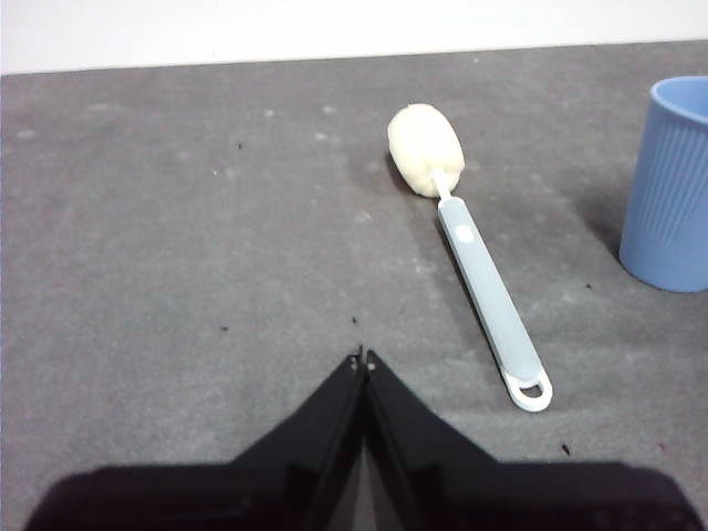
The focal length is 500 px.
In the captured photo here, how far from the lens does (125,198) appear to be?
39.2 cm

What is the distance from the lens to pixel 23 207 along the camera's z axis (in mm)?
381

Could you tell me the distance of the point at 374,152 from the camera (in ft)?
1.513

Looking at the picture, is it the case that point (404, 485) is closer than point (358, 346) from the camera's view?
Yes

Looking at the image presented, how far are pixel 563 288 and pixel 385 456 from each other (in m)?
0.248

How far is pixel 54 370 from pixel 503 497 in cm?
26.6

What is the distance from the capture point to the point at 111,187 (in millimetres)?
405

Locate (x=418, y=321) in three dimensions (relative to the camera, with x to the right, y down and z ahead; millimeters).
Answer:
(32, 31, 283)

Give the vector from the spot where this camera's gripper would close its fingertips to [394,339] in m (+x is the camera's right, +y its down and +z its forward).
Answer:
(0.017, 0.013, 0.139)

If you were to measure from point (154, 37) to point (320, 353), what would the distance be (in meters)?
0.564

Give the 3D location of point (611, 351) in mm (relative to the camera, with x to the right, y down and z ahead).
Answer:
(131, 45, 266)

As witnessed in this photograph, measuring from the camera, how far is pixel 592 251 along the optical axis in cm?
33.8

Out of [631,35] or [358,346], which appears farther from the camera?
[631,35]

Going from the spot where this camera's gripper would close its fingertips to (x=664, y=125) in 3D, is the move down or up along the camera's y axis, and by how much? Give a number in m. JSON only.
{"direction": "up", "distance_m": 0.100}

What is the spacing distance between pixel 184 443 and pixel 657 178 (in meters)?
0.276

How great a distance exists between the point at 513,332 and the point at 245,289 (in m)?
0.158

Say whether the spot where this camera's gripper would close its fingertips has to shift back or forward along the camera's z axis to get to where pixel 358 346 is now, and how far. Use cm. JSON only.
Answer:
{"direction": "forward", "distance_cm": 13.4}

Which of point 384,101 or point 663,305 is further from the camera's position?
point 384,101

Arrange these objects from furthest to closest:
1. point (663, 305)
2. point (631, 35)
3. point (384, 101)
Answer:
1. point (631, 35)
2. point (384, 101)
3. point (663, 305)

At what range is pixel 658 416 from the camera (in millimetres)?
233

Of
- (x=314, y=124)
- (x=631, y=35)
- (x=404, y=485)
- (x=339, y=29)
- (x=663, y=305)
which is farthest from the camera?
(x=631, y=35)

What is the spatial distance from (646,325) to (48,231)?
15.35 inches

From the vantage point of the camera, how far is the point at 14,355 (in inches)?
10.37

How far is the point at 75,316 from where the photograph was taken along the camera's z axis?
0.286 m

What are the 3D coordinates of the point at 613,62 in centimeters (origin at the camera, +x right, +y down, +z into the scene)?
(33.4, -27.2, 67.3)

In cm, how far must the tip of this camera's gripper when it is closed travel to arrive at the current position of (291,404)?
11.7

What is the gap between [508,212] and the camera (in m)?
0.377
